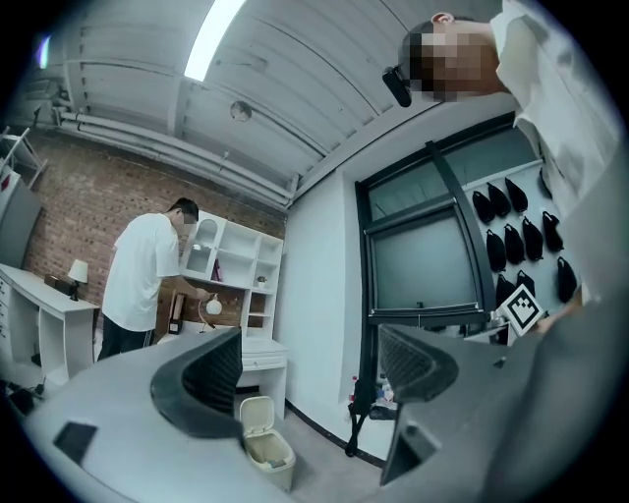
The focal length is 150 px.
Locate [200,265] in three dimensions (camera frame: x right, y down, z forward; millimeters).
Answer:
(-1052, 120, 1180)

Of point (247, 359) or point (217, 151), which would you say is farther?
point (217, 151)

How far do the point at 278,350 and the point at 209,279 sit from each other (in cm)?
88.4

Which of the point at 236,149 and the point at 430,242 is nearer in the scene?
the point at 430,242

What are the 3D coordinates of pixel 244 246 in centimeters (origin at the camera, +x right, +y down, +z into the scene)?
(-83.6, -8.1, 169.5)

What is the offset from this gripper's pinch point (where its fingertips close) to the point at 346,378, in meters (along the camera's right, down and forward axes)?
(0.241, 0.907, 0.807)

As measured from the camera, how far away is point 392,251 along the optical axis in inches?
49.91

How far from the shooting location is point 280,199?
197.0 centimetres

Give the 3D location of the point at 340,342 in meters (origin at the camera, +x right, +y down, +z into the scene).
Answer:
(0.199, 0.666, 0.996)

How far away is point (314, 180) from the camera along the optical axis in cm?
185.3

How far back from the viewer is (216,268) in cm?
133.6

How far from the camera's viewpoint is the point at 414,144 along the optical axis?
3.703 feet

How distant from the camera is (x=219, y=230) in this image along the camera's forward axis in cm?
134.2

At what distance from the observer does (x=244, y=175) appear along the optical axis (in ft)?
5.105

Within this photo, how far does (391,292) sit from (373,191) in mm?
1237

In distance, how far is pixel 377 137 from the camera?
121.0cm

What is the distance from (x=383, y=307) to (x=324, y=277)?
0.589m

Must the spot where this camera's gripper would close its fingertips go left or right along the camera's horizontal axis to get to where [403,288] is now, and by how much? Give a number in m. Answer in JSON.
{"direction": "right", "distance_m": 0.731}

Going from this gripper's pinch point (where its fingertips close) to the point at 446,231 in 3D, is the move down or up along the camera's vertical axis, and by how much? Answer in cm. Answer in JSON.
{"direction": "up", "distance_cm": 21.9}

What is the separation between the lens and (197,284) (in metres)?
1.343

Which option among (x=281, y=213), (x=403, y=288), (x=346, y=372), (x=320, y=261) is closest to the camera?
(x=346, y=372)

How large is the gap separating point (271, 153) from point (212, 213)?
42.21 inches

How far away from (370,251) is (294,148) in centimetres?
153.1

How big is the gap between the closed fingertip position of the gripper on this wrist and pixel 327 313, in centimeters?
116.3

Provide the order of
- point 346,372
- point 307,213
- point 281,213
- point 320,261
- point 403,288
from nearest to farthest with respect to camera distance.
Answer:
1. point 346,372
2. point 403,288
3. point 320,261
4. point 307,213
5. point 281,213

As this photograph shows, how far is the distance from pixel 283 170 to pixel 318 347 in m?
2.197

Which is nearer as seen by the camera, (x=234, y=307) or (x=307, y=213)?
(x=234, y=307)
